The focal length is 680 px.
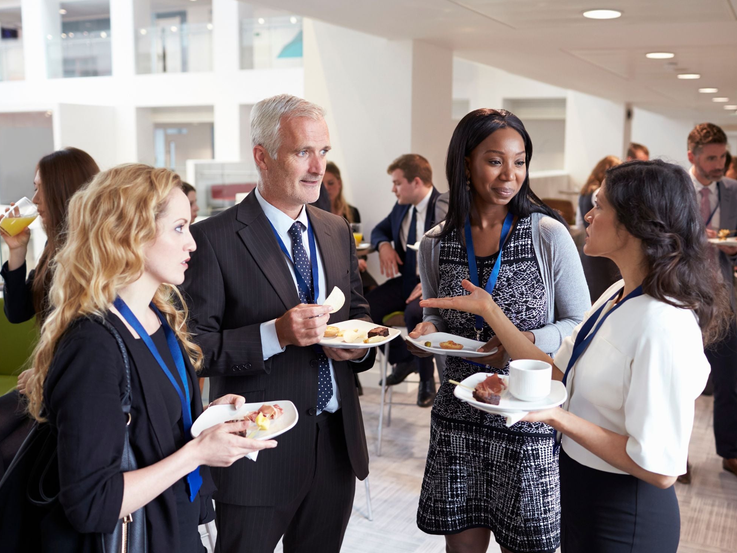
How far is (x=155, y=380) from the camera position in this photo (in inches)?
47.6

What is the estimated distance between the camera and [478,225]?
1.89 meters

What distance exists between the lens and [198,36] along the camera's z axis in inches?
555

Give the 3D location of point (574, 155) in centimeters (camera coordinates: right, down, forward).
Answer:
(325, -190, 1062)

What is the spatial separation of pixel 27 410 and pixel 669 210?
4.20ft

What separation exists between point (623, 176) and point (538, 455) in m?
0.76

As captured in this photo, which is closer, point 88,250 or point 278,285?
point 88,250

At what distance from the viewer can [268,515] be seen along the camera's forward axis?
1.70 m

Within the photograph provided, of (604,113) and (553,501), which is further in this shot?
(604,113)

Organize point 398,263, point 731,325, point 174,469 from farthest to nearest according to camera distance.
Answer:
point 398,263, point 731,325, point 174,469

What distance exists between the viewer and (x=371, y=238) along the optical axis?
15.5 ft

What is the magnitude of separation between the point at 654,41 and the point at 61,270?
4445 millimetres

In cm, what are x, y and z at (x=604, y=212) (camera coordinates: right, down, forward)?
(49, -13, 138)

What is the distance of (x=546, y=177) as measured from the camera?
10.7 metres

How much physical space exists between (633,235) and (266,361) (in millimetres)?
902

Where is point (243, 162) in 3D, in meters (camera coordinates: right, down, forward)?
(-2.39, -2.17, 12.89)

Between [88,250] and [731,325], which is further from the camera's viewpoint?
[731,325]

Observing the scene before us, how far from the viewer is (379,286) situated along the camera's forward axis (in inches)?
179

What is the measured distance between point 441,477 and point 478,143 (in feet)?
2.97

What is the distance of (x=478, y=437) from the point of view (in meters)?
1.78

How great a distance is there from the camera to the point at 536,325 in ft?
5.94

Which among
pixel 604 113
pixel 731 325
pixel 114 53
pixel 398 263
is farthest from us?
pixel 114 53

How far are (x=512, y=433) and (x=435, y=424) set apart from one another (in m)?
0.23
